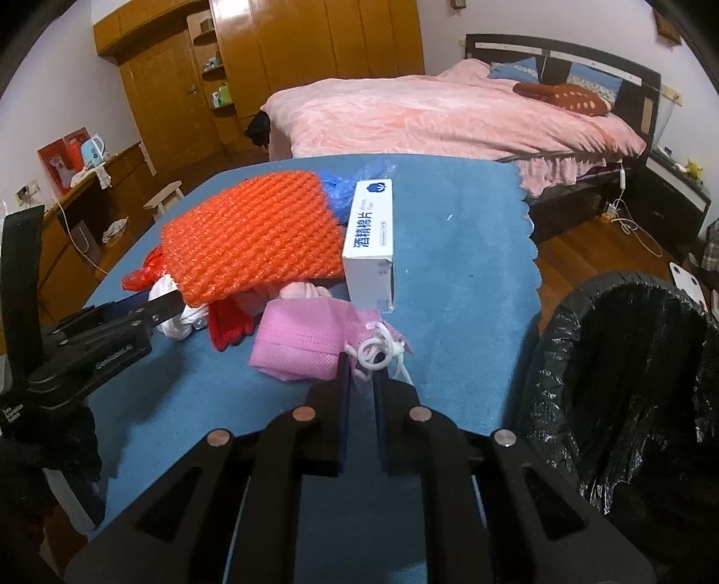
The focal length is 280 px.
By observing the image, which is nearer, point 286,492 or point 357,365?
point 286,492

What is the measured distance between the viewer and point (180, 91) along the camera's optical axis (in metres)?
2.055

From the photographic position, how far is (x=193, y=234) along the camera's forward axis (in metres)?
0.147

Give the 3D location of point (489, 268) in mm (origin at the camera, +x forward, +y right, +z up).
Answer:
(212, 107, 22)

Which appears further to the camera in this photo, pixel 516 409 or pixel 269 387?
pixel 269 387

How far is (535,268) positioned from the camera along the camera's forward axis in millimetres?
220

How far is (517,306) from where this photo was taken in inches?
7.25

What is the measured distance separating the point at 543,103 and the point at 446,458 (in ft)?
4.759

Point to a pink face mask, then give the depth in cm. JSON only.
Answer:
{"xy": [305, 337], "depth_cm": 13.1}

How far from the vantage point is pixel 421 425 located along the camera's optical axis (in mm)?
72

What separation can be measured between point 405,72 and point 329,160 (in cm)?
326.6

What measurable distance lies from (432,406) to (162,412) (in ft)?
0.633

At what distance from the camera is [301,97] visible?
0.973m

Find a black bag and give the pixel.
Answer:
[629,372]

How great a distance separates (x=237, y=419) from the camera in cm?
15.1

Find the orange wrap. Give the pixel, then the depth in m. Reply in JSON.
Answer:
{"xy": [252, 238], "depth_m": 0.157}

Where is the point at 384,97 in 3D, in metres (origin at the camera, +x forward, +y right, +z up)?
(0.632, 0.067, 0.560)

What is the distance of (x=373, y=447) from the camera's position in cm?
13.3

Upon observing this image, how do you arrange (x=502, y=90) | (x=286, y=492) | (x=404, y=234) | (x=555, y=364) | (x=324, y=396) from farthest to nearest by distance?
(x=502, y=90), (x=404, y=234), (x=555, y=364), (x=324, y=396), (x=286, y=492)

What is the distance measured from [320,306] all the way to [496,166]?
37.2 cm
